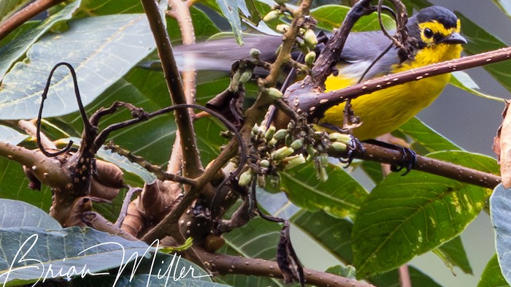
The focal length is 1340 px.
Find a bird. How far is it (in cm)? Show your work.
Pixel: (361, 66)
Edge pixels: (177, 60), (456, 58)
Apparent size = √((456 − 177)² + (60 − 58)²) = 279 px
Actual size ≈ 13.9 cm
Distance = focal length × actual size ÷ apparent size = 1340 × 13.9 ÷ 279 = 66.8 cm
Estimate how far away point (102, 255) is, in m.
0.37
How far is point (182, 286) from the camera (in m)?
0.37
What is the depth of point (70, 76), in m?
0.44
